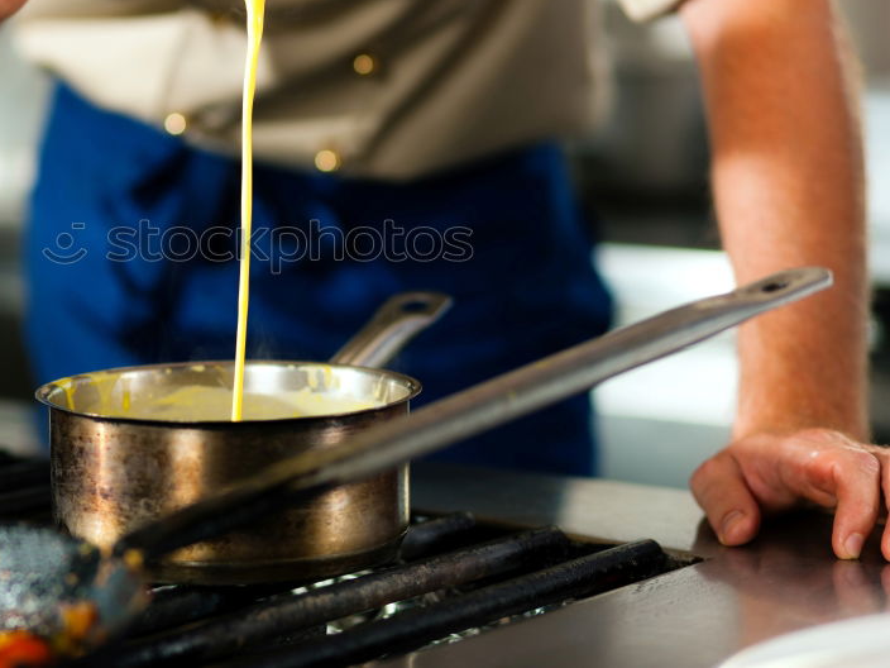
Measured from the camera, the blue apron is 1.53 m away.
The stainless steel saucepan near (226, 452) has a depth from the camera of 0.92 m.
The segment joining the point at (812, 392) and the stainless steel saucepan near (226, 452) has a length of 0.37 m.
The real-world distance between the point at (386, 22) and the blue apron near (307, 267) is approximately 0.17 m.
